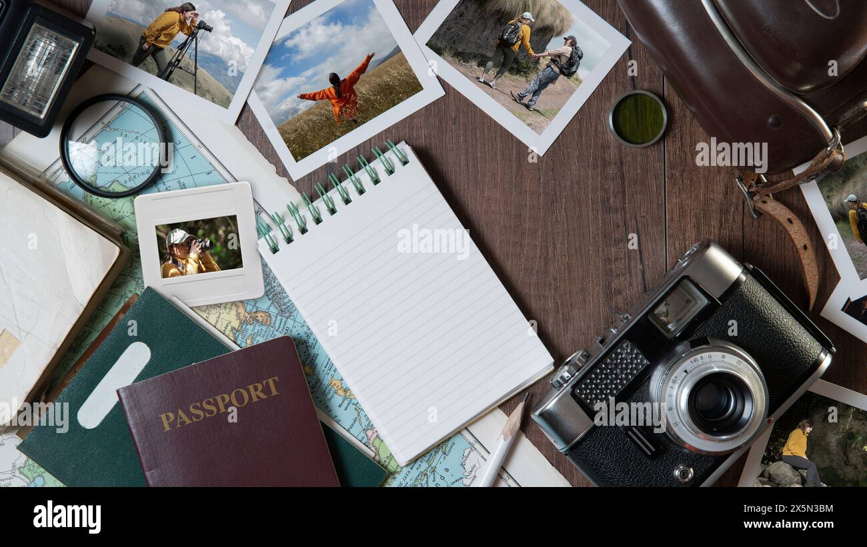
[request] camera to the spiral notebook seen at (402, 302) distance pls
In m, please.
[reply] I'd say 0.347 m.
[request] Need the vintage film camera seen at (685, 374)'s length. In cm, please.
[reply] It measures roughly 12.0 cm.
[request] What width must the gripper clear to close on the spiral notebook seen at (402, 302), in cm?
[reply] About 8.8 cm.
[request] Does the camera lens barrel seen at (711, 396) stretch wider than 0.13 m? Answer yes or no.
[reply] no
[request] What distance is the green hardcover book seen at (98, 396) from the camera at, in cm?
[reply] Its depth is about 34.3 cm.
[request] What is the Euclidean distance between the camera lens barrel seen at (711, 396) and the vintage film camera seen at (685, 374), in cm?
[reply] Somewhere around 2.2 cm.
